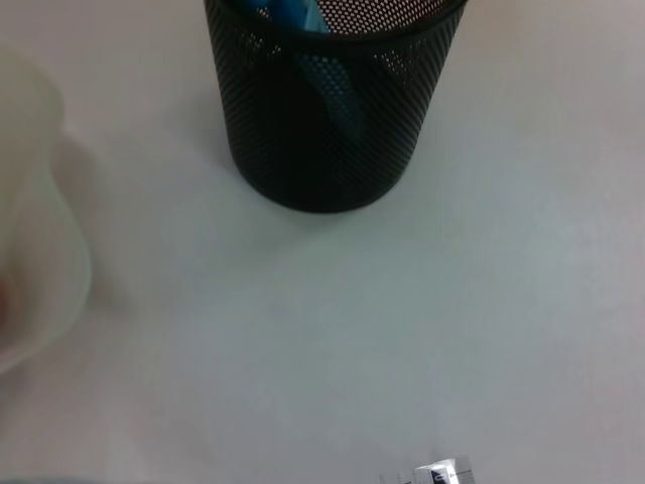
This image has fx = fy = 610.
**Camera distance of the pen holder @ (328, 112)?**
19.0 cm

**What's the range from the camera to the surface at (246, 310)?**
23.3 cm

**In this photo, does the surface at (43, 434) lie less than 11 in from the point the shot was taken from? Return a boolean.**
True

